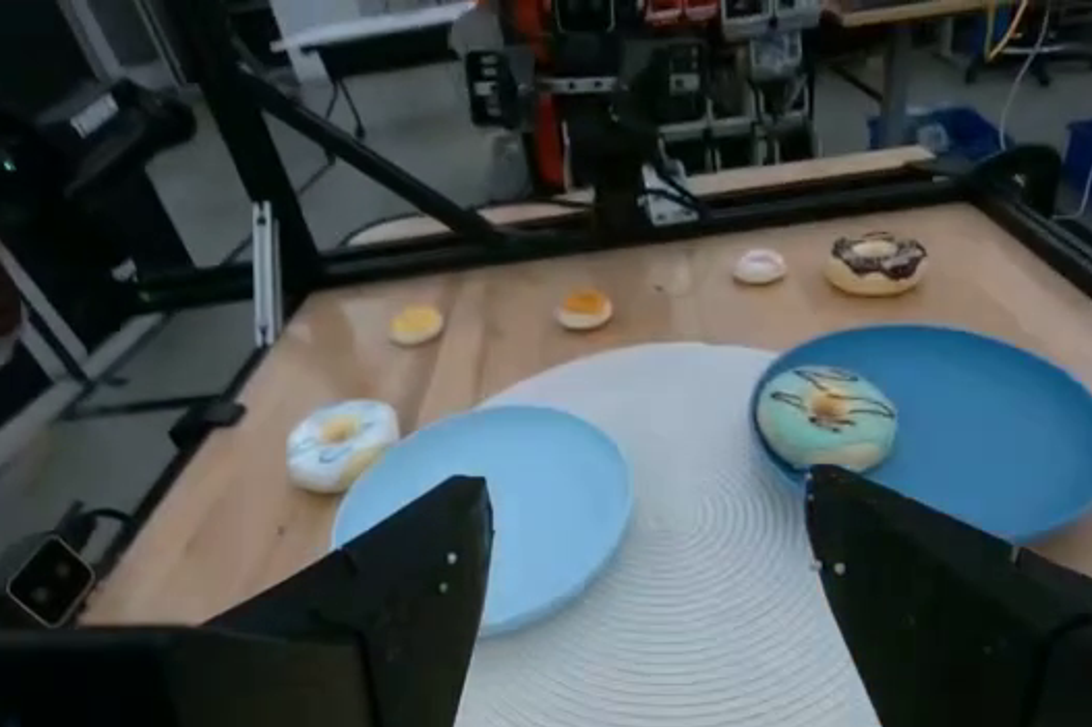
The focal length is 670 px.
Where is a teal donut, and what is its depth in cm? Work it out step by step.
Pixel: (825, 417)
Opposite edges: (756, 413), (897, 422)
Span in pixels = √((897 - 756)² + (422 - 413)²) = 141 px
Physical span ≈ 8.1 cm
Distance from the camera = focal length × physical span / span in pixels = 670 × 8.1 / 141 = 38.5 cm
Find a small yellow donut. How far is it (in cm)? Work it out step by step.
Pixel: (415, 324)
Opposite edges: (390, 325), (442, 325)
Span in pixels = 442 - 390 = 52 px
Physical span ≈ 5.1 cm
Distance from the camera = focal length × physical span / span in pixels = 670 × 5.1 / 52 = 65.7 cm
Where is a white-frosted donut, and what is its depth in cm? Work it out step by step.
Pixel: (338, 442)
Opposite edges: (295, 483), (375, 403)
Span in pixels = √((375 - 295)² + (483 - 403)²) = 113 px
Physical span ≈ 8.0 cm
Distance from the camera = focal length × physical span / span in pixels = 670 × 8.0 / 113 = 47.4 cm
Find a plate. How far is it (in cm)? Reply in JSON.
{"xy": [1006, 448], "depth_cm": 38.8}
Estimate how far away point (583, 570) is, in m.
0.372
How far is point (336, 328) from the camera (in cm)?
68.2
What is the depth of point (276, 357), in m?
0.654
